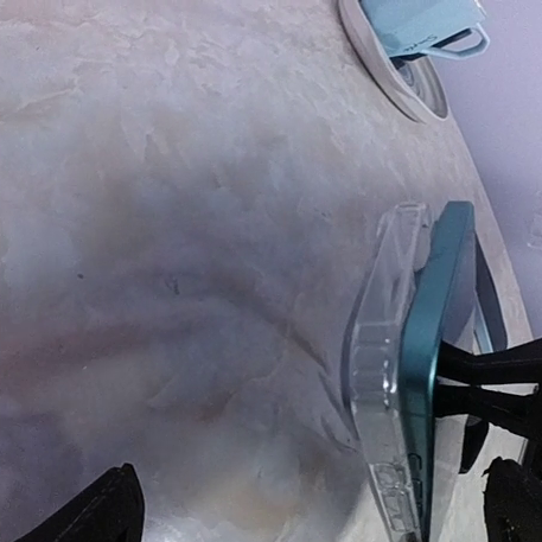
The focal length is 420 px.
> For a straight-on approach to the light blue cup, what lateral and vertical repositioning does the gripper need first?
Just 9.1 centimeters right and 15.4 centimeters up.
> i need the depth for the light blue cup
Estimated at 31.5 centimeters.
